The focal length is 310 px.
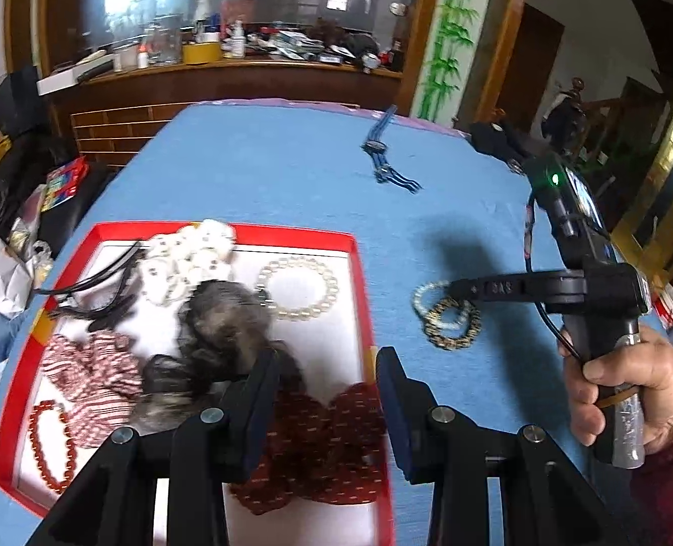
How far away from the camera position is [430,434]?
0.072 metres

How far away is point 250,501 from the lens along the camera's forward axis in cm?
12.5

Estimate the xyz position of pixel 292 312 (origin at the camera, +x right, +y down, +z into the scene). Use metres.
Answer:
(-0.035, 0.031, 0.240)

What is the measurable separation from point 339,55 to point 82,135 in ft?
2.950

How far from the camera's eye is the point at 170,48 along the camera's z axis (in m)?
0.580

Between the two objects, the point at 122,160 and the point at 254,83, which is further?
the point at 122,160

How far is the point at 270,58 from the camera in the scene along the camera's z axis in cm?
66.0

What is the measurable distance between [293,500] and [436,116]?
3.594 ft

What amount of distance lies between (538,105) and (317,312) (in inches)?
207.77

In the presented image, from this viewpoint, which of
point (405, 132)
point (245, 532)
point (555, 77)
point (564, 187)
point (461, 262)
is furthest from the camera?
point (555, 77)

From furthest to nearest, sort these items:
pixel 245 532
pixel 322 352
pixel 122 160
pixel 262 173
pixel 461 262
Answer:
pixel 122 160, pixel 262 173, pixel 461 262, pixel 322 352, pixel 245 532

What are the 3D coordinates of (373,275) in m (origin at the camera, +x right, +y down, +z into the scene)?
(0.035, 0.003, 0.291)

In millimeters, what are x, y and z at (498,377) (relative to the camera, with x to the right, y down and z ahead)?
(140, 89, 229)

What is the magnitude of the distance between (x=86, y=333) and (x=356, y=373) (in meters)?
0.220

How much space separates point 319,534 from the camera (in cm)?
13.5

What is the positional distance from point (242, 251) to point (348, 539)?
0.247 metres

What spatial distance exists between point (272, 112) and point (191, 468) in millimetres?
635

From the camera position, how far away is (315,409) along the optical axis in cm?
14.2

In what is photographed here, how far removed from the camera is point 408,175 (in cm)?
44.7

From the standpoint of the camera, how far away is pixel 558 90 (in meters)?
3.305

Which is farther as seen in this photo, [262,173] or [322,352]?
[262,173]

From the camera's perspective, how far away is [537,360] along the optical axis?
0.246m

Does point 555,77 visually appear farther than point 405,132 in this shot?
Yes
